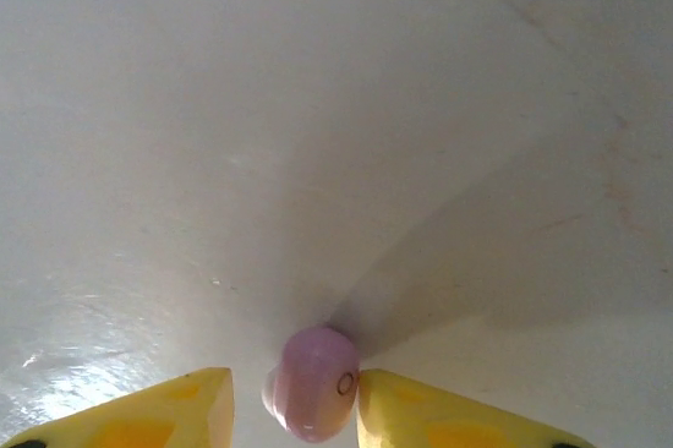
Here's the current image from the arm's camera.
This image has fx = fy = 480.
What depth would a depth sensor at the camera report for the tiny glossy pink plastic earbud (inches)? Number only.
3.5
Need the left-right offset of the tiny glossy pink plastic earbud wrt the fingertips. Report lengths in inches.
0.1 right
